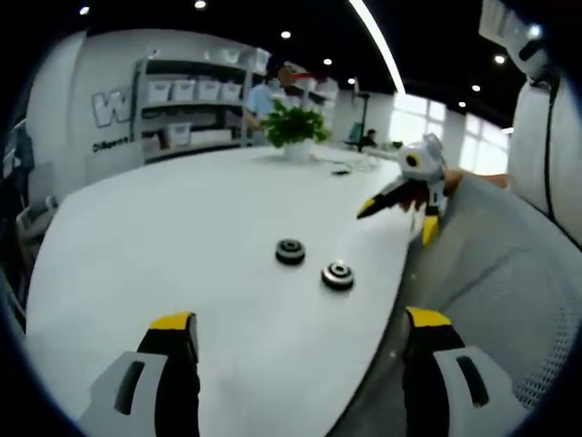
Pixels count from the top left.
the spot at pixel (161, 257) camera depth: 23.9 cm.
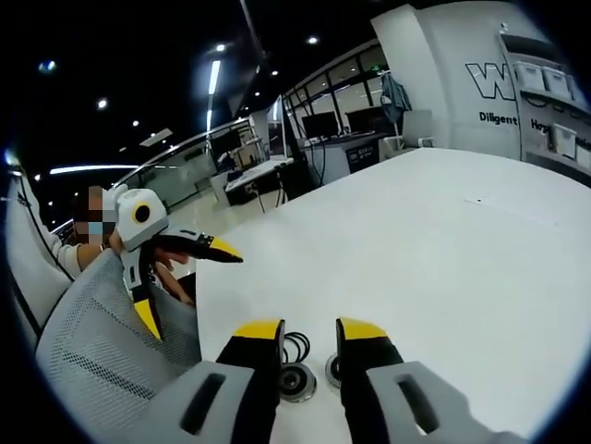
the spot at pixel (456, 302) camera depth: 16.6 cm.
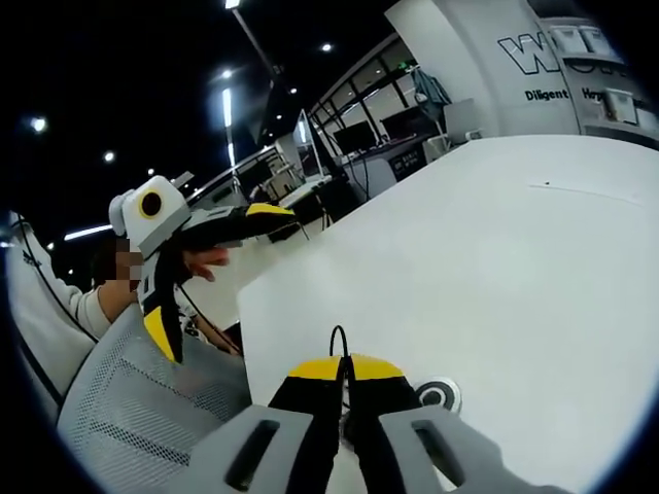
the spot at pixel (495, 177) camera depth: 39.1 cm.
